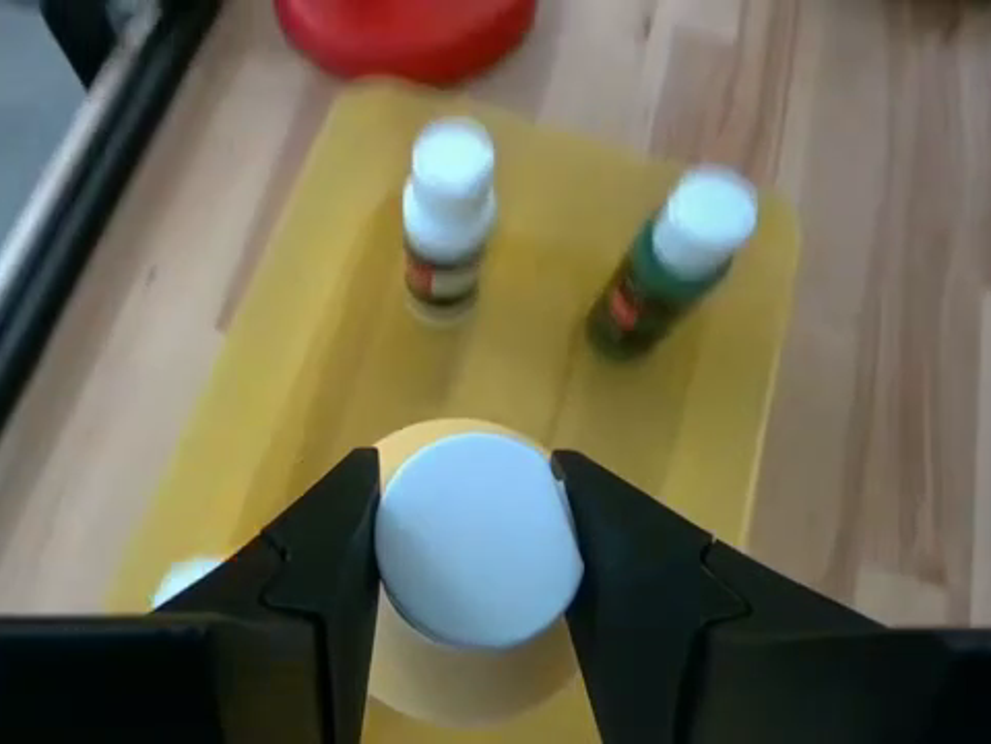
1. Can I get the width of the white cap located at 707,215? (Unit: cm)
About 2.6 cm.
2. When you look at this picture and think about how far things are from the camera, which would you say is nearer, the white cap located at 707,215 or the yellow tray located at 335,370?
It looks like the white cap is nearer.
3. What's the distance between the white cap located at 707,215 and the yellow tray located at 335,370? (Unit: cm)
I'd say 16.3 cm.
